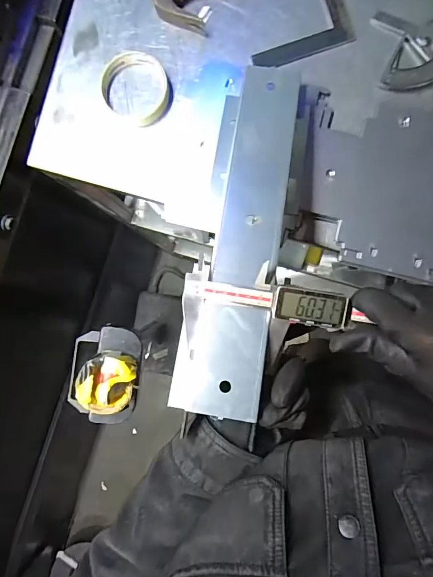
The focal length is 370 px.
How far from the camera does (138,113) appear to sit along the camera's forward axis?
46.7cm

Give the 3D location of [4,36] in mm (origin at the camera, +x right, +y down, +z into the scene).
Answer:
(-277, -330, 490)

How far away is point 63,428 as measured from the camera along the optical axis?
128.8cm

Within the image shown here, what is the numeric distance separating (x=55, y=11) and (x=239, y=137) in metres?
0.352

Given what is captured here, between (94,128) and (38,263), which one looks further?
(38,263)

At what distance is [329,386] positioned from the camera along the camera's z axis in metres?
0.448

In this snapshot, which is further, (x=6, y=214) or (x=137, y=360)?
(x=137, y=360)

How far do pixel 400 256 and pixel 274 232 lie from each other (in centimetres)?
18.0

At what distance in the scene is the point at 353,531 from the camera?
268 millimetres

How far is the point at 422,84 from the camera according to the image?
43.7 centimetres

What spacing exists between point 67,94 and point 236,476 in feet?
1.569

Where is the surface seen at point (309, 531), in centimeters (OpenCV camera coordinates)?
(6.8, 17.8, 27.4)

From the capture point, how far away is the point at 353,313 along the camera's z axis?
316 mm

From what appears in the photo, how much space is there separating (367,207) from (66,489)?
1.378m

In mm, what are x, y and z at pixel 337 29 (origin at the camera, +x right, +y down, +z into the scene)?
(144, -310, 448)

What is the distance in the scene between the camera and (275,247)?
1.107 feet

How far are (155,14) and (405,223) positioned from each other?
39.9cm

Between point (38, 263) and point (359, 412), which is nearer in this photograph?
point (359, 412)

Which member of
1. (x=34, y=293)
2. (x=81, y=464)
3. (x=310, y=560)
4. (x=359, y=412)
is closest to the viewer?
(x=310, y=560)

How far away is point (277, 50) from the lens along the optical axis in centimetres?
45.6

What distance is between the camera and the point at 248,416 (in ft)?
1.000

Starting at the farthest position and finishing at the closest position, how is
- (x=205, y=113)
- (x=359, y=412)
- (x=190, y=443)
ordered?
1. (x=205, y=113)
2. (x=359, y=412)
3. (x=190, y=443)

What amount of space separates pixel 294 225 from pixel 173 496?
0.306 metres
